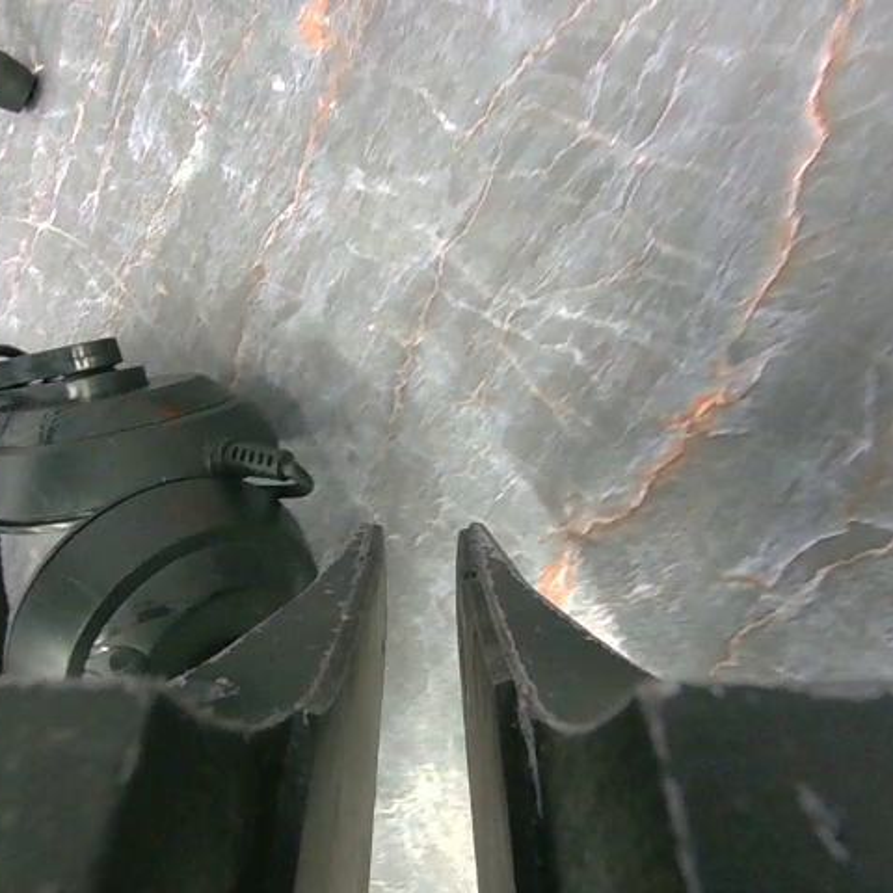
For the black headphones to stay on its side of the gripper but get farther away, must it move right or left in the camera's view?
Left.
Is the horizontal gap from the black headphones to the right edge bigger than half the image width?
Yes.
